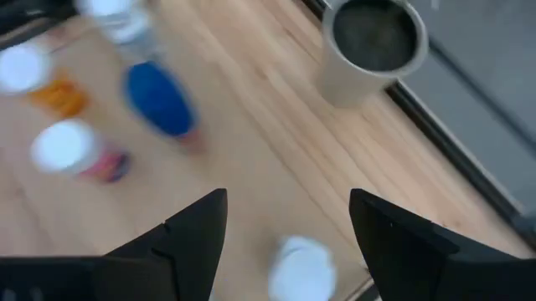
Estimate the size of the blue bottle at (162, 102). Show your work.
True size ≈ 6.5 cm
Endpoints: (130, 67), (188, 131)
Apparent size = √((188 − 130)² + (131 − 67)²) = 86 px
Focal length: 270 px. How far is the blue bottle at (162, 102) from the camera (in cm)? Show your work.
Distance = focal length × true size / apparent size = 270 × 6.5 / 86 = 20.4 cm
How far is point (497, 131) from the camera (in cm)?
47.8
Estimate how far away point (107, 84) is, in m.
0.30
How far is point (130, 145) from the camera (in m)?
0.28
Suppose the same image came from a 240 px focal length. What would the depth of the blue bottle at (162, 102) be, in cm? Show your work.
Distance = focal length × true size / apparent size = 240 × 6.5 / 86 = 18.1 cm
